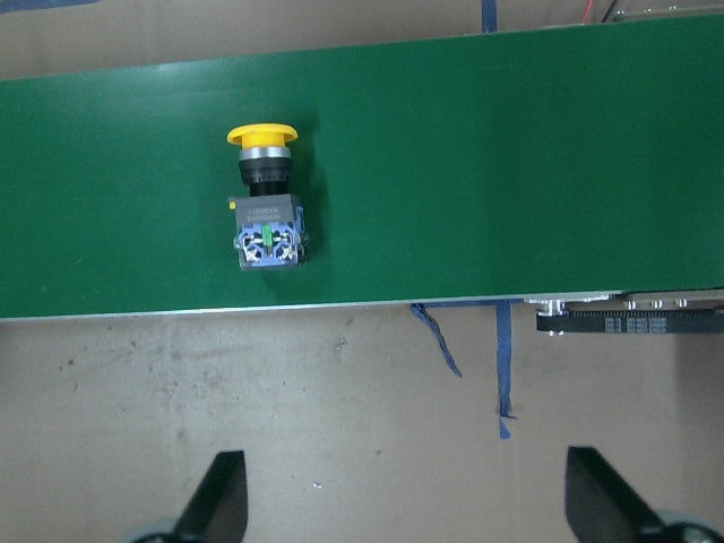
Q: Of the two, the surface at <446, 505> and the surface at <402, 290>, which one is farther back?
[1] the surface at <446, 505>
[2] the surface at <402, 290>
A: [1] the surface at <446, 505>
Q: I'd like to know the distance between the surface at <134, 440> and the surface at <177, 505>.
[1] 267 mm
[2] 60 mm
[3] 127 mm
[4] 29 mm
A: [2] 60 mm
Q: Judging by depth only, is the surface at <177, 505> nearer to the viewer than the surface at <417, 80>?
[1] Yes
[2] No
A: [2] No
